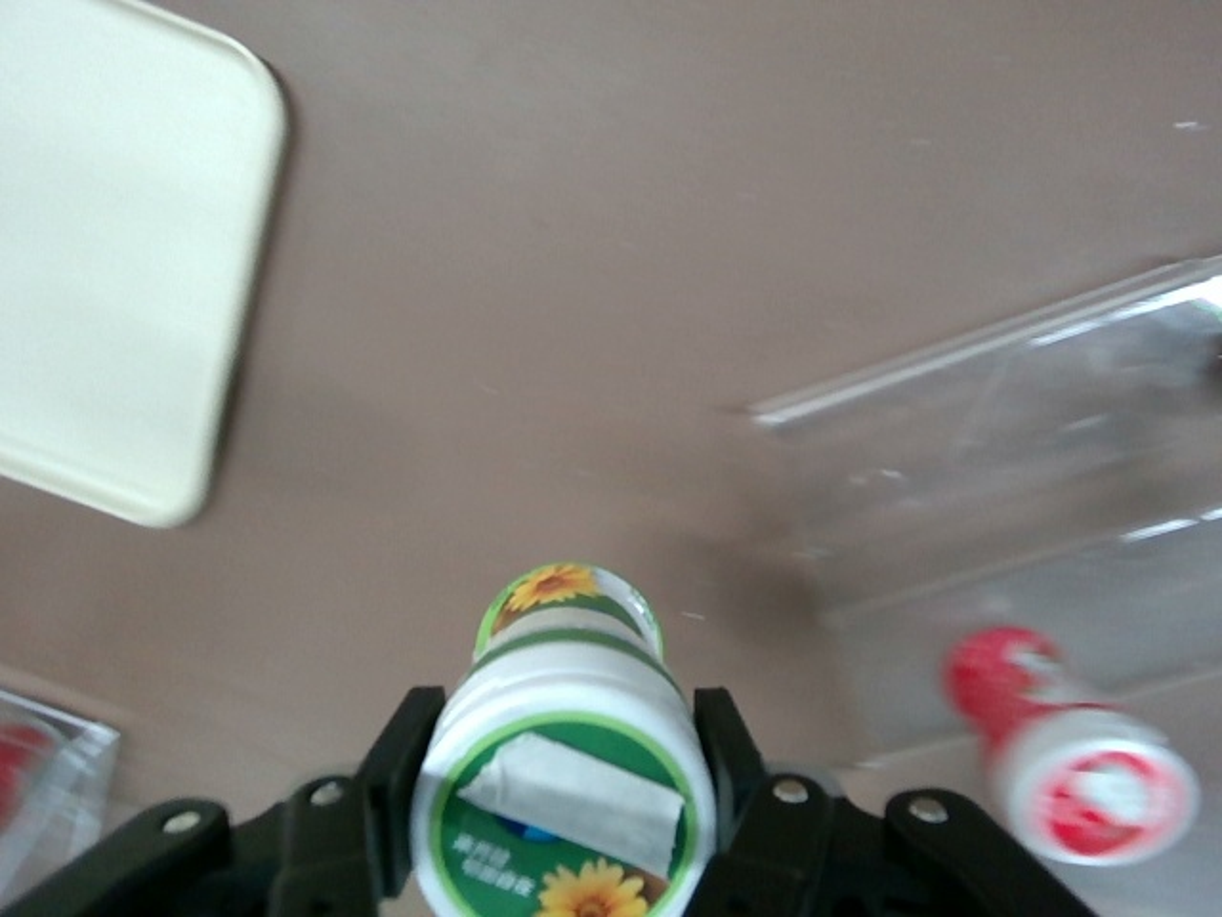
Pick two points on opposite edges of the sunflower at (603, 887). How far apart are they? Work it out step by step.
True size: about 1.7 cm
Endpoints: (545, 887), (640, 887)
Apparent size = 640 - 545 = 95 px
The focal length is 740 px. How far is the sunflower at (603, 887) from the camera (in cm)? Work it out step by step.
Depth = focal length * true size / apparent size = 740 * 1.7 / 95 = 13.2 cm
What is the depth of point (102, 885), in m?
0.087
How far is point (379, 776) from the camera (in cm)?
11.2
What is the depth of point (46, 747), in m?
0.454
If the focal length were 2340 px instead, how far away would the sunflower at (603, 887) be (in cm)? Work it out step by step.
Depth = focal length * true size / apparent size = 2340 * 1.7 / 95 = 41.9 cm
